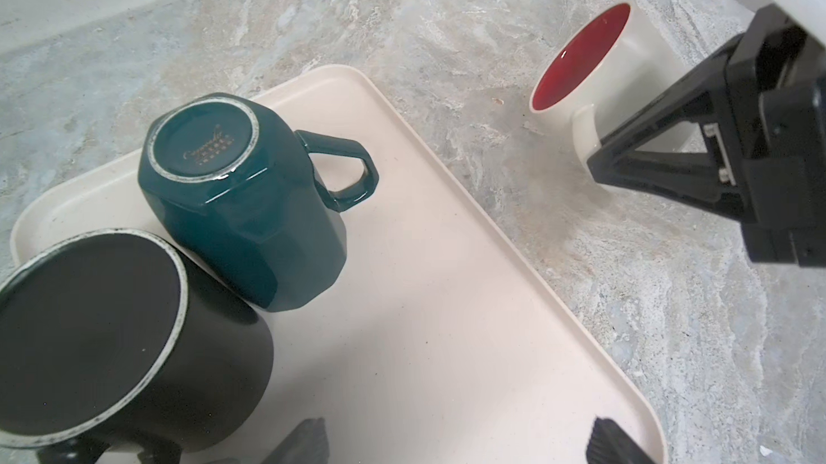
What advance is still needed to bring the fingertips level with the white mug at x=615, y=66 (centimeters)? I'd say 15.9 centimeters.
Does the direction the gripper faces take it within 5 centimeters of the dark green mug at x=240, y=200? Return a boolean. False
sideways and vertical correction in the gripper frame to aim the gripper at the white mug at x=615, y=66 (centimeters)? The alignment correction needed for the white mug at x=615, y=66 in the gripper's frame is 8.6 centimeters right and 6.3 centimeters up.
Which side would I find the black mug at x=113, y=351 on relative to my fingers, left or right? Pretty sure it's left.
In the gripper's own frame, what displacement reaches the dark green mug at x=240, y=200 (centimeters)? Move 9.4 centimeters left, 2.0 centimeters up and 8.5 centimeters forward.
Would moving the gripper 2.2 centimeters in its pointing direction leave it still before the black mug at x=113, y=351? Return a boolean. True
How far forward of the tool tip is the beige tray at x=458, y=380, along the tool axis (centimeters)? 10.1 centimeters ahead.
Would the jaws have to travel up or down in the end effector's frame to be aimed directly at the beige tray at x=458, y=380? For pointing at the beige tray at x=458, y=380, the required vertical shift in the tool frame is down.
